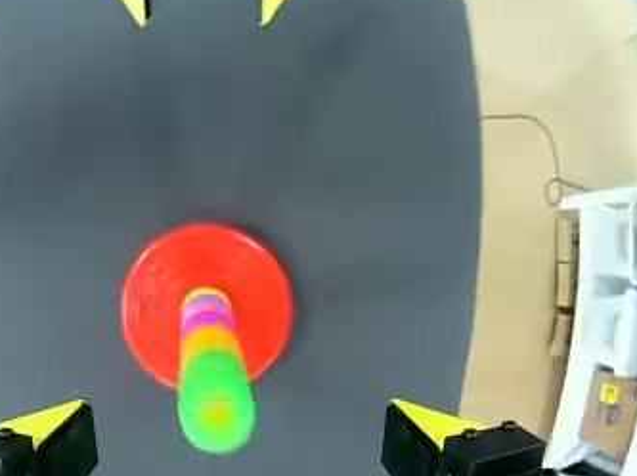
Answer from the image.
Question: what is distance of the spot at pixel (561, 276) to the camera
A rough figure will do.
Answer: Depth: 57 in.

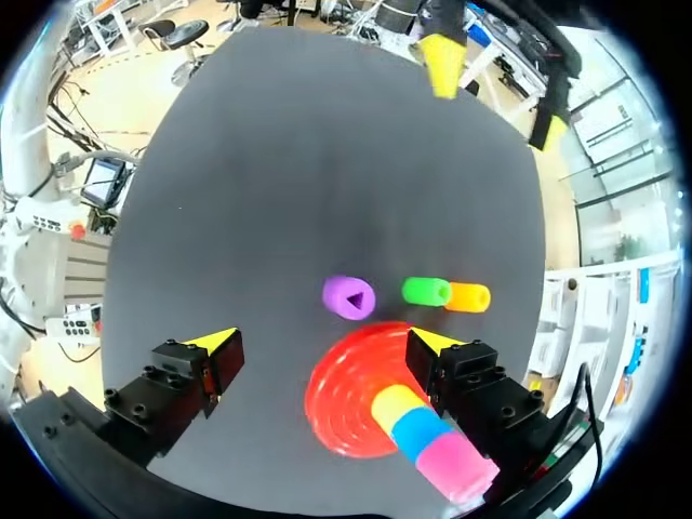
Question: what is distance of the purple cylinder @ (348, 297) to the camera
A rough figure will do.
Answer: Depth: 7 in.

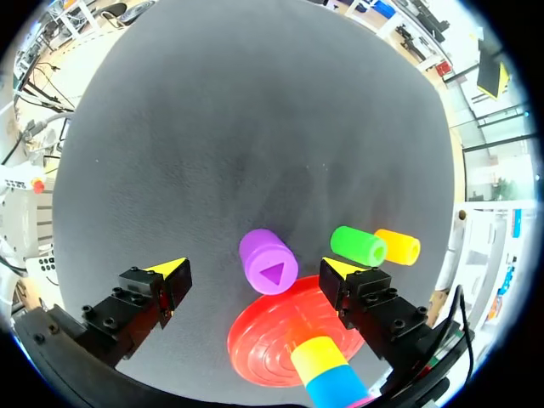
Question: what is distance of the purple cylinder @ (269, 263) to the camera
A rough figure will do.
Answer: Depth: 4 in.

